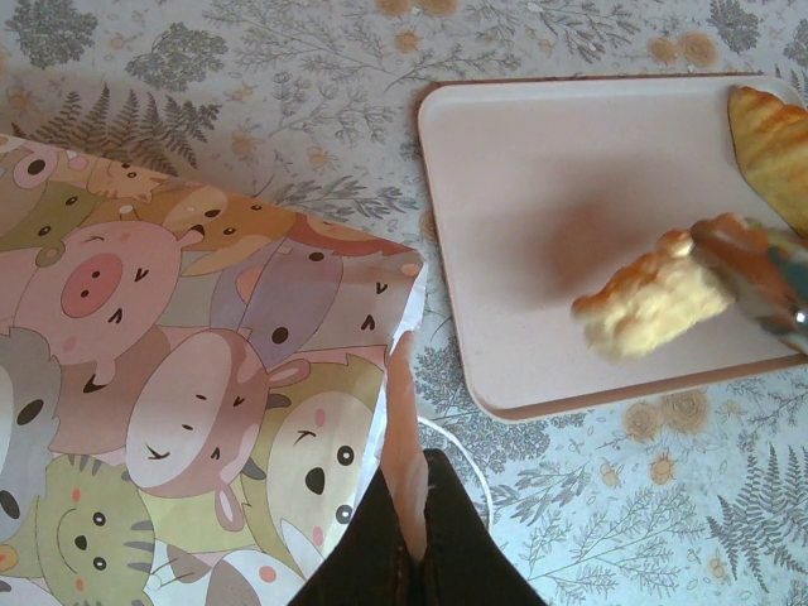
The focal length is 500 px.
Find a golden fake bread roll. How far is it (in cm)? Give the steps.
Position in the image: (660, 296)
Edge pixels: (590, 345), (702, 266)
Size in the image = √((702 - 590)² + (345 - 266)²) = 137 px
True size ≈ 8.7 cm
Distance = focal length · true size / size in the image = 500 · 8.7 / 137 = 31.8 cm
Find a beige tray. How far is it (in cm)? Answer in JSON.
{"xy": [559, 179], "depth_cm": 40.9}
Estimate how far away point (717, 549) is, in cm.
37.0
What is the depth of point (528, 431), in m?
0.362
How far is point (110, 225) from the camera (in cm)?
21.3
